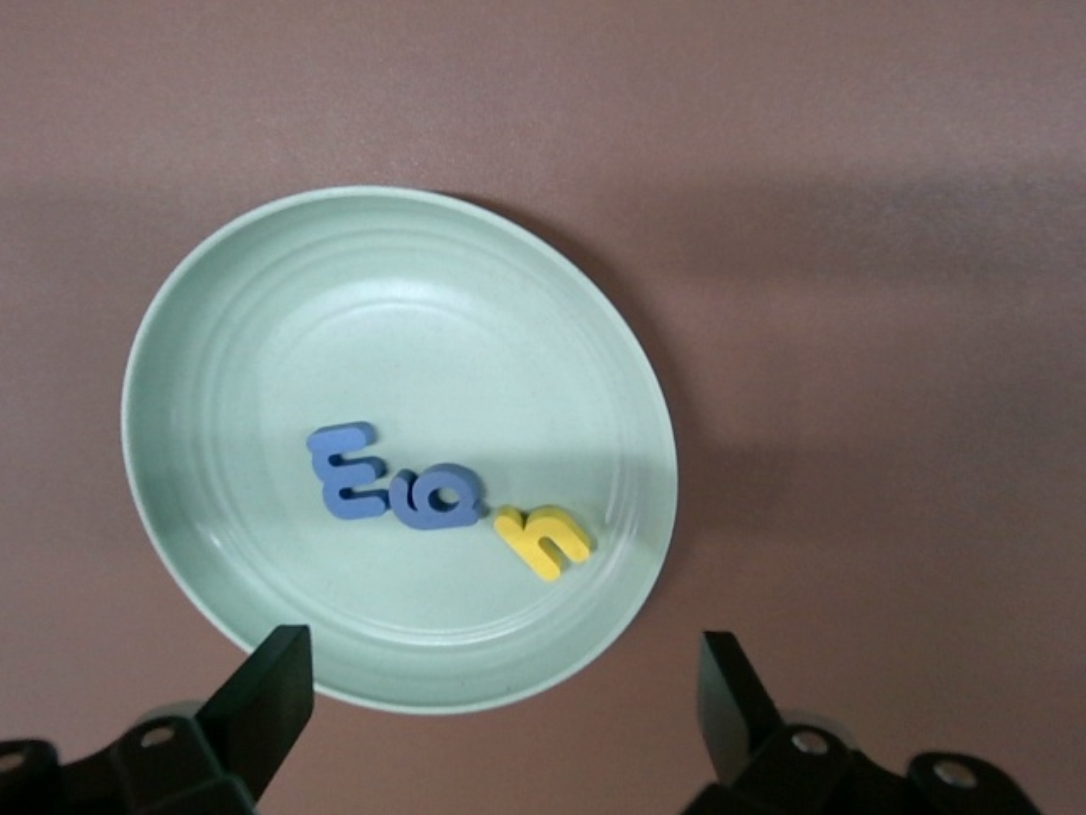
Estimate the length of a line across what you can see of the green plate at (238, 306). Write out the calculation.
Actual size ≈ 19.7 cm
Edges: (150, 306), (650, 590)
Apparent size = √((650 - 150)² + (590 - 306)²) = 575 px
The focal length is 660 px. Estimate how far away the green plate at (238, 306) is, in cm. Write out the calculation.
Depth = focal length · actual size / apparent size = 660 · 19.7 / 575 = 22.6 cm
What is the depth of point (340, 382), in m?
0.246
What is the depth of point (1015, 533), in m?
0.241
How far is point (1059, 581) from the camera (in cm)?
24.6
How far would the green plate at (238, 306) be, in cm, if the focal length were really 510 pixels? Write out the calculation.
Depth = focal length · actual size / apparent size = 510 · 19.7 / 575 = 17.5 cm
